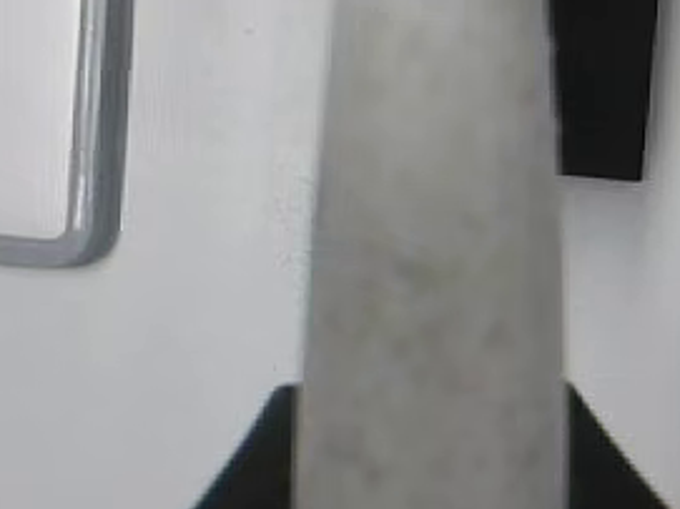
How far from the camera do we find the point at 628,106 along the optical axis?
0.979 ft

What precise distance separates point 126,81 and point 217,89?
0.024 meters

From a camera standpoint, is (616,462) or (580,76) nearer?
(616,462)

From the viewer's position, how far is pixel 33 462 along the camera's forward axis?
1.123ft

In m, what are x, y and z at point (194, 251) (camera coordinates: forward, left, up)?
(0.328, 0.038, 0.001)

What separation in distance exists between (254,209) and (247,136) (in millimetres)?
19

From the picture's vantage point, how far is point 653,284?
0.999 ft

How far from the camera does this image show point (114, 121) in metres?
0.328

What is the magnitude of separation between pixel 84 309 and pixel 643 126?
0.506 ft

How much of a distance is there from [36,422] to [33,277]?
0.039 metres

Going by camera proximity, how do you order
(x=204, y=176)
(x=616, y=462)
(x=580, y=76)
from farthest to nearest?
1. (x=204, y=176)
2. (x=580, y=76)
3. (x=616, y=462)

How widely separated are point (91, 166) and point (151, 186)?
16 mm

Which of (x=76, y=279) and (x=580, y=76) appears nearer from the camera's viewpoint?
(x=580, y=76)

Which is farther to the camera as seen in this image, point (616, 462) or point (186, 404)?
point (186, 404)

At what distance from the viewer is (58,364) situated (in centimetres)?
33.8

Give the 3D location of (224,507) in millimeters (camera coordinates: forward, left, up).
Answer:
(95, 9, -19)

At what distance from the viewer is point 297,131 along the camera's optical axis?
12.58 inches

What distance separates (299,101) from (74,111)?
58 millimetres

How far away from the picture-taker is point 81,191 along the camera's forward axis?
326 millimetres

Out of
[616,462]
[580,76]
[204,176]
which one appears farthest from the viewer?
[204,176]

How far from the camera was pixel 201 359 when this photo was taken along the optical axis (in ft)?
1.084

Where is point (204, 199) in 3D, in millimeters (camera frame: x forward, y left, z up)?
(326, 35, 15)

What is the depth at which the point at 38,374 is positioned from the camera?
1.114 ft
